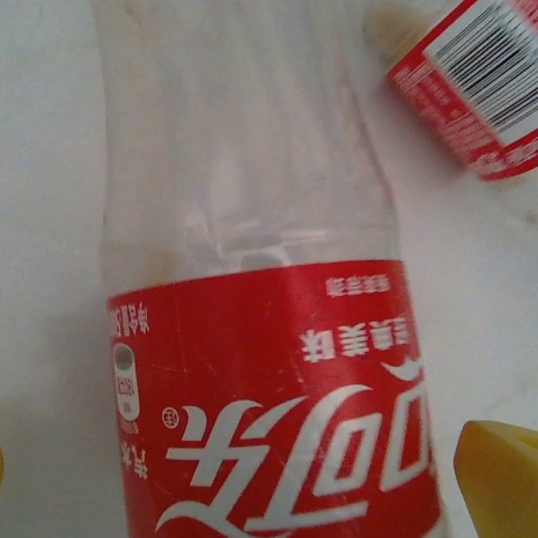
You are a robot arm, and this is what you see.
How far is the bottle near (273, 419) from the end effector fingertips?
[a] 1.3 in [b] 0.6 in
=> [a]
